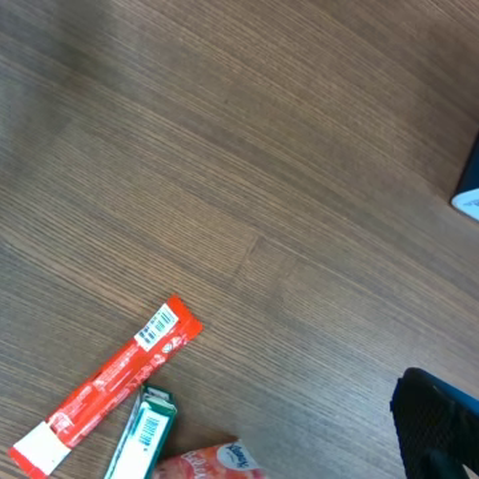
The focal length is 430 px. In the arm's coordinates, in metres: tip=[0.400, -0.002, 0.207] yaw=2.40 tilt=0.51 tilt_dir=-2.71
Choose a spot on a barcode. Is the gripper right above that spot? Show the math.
Barcode: pixel (164, 318)
Spot straight below the gripper: (114, 291)
Gap right in the image ≈ 0.035 m
Gap up in the image ≈ -0.019 m
Image right, in the arm's axes = (cos(yaw), sin(yaw)) = (cos(2.40), sin(2.40)) = (-0.737, 0.675)
Image up, in the arm's axes = (-sin(yaw), cos(yaw)) = (-0.675, -0.737)
Move = gap right * image right + gap up * image up = 0.035 * (-0.737, 0.675) + (-0.019) * (-0.675, -0.737) = (-0.013, 0.038) m
Goal = tip + move = (0.400, -0.002) + (-0.013, 0.038) = (0.387, 0.036) m
Distance to move = sqrt((-0.013)^2 + 0.038^2) = 0.040 m
Lined up (within 0.02 m)? 0.040 >= 0.02, so no
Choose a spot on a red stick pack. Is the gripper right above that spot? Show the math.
Red stick pack: pixel (40, 451)
Spot straight below the gripper: (114, 291)
Gap right in the image ≈ -0.049 m
Gap up in the image ≈ -0.108 m
Image right, in the arm's axes = (cos(yaw), sin(yaw)) = (cos(2.40), sin(2.40)) = (-0.737, 0.675)
Image up, in the arm's axes = (-sin(yaw), cos(yaw)) = (-0.675, -0.737)
Move = gap right * image right + gap up * image up = -0.049 * (-0.737, 0.675) + (-0.108) * (-0.675, -0.737) = (0.109, 0.047) m
Goal = tip + move = (0.400, -0.002) + (0.109, 0.047) = (0.509, 0.045) m
Distance to move = sqrt(0.109^2 + 0.047^2) = 0.119 m
Lined up (within 0.02 m)? 0.119 >= 0.02, so no
